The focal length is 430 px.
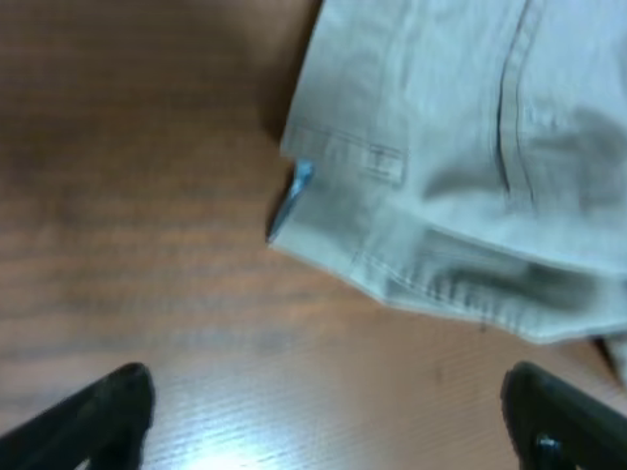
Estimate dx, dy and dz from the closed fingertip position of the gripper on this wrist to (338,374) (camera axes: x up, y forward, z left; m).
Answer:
(-0.034, 0.111, -0.009)

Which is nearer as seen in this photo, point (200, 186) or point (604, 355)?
point (200, 186)

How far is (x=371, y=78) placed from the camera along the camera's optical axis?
0.679 ft

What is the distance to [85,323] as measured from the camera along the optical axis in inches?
6.63

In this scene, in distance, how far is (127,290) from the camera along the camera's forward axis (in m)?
0.17

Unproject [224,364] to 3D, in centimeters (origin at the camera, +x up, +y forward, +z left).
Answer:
(-5.7, 18.7, 3.9)

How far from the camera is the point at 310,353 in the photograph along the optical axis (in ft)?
0.66

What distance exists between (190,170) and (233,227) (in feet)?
0.10

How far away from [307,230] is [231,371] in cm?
7.1

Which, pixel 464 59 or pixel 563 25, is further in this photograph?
pixel 563 25

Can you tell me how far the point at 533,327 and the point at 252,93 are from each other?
17.0 centimetres

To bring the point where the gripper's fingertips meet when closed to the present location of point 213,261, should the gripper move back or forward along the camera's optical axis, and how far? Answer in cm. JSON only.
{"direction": "forward", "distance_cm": 9.1}

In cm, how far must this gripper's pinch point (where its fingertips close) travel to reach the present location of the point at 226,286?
10.2

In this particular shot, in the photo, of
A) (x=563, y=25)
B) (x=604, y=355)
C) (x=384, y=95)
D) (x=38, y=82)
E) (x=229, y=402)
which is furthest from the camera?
(x=604, y=355)

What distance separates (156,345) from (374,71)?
0.16 metres

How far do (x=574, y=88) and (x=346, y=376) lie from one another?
8.58 inches

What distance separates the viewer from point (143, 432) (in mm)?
93

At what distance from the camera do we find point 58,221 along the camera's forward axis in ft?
0.54

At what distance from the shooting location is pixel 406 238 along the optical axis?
0.685 feet

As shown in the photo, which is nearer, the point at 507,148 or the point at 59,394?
the point at 59,394

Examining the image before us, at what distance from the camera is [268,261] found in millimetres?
194

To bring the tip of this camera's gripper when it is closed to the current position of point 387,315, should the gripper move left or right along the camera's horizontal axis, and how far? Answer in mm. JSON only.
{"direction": "right", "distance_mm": 35}

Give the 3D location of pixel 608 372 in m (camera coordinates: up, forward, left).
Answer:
(-0.093, 0.274, -0.198)

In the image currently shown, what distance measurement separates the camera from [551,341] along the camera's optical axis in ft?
0.84

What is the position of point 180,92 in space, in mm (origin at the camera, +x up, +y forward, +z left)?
(61, 182, 56)

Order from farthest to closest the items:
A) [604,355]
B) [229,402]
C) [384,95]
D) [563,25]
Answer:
[604,355] → [563,25] → [384,95] → [229,402]

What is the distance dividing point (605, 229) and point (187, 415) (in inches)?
8.11
